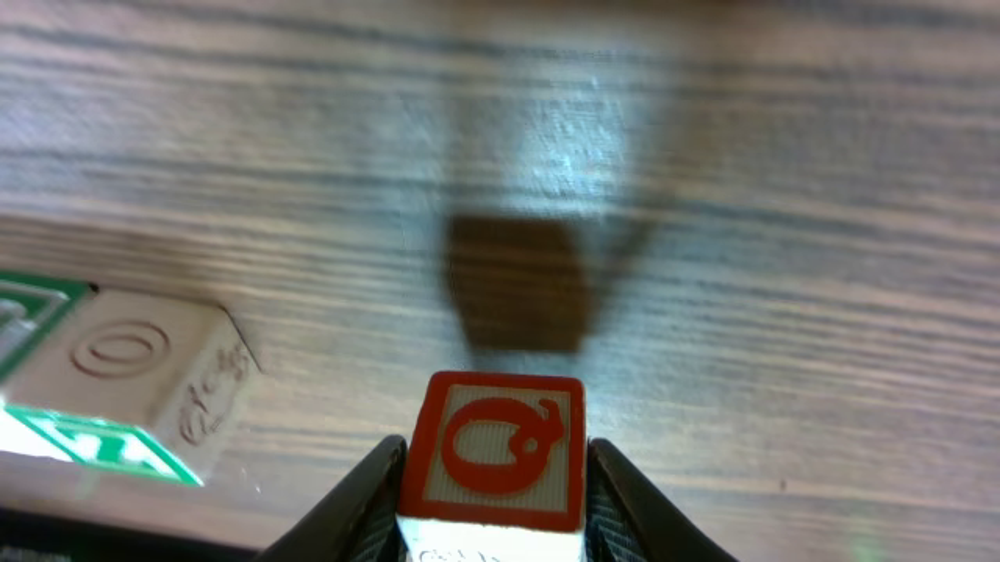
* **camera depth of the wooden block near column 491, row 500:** 7.8 cm.
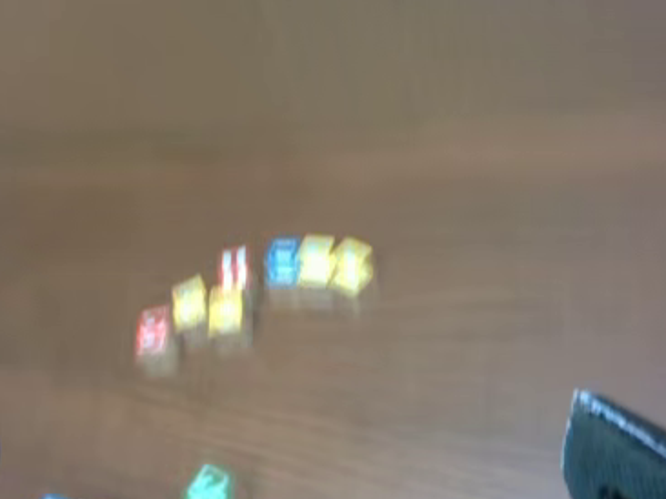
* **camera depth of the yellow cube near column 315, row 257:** 52.3 cm.
